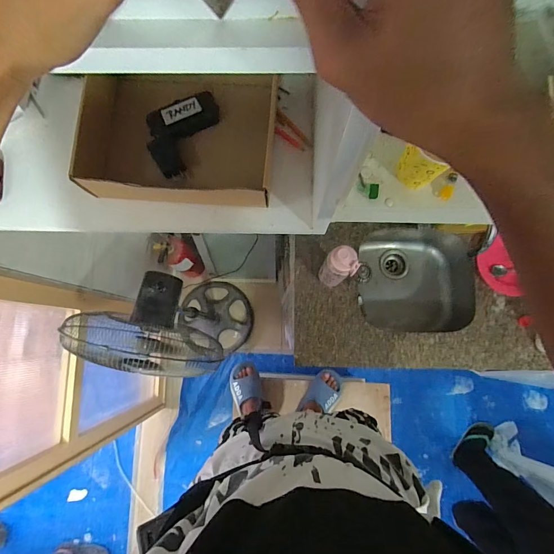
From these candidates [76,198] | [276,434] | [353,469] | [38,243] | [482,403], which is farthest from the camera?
[482,403]

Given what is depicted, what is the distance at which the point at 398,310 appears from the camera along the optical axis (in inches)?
56.08

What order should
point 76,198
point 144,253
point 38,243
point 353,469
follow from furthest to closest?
point 144,253 → point 38,243 → point 76,198 → point 353,469

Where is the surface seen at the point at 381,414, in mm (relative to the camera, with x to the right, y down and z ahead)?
(403, 532, 1360)

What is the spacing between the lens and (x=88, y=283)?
1172 millimetres

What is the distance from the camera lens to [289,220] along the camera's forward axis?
53.2 centimetres

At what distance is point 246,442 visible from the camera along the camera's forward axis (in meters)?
0.50

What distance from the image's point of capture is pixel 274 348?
202.6cm

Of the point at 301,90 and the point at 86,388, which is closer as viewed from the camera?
the point at 301,90

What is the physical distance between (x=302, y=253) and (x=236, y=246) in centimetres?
82.0

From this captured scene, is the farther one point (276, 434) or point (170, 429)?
point (170, 429)

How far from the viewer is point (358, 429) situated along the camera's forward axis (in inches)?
22.46

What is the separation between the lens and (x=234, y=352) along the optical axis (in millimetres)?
2048

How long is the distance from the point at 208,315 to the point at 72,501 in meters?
1.27

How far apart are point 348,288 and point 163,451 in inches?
59.13

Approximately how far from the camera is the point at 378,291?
4.638 ft

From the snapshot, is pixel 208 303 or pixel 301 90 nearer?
pixel 301 90

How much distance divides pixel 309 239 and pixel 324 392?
1.970ft

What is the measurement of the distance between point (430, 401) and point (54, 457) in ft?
5.87

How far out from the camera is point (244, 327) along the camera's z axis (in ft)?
6.69

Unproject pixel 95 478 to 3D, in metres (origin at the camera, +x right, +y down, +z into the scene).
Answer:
(-1.012, 1.125, 1.962)

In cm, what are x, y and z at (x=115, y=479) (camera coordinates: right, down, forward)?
(-90.2, 113.1, 196.2)

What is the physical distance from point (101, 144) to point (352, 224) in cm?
77.7
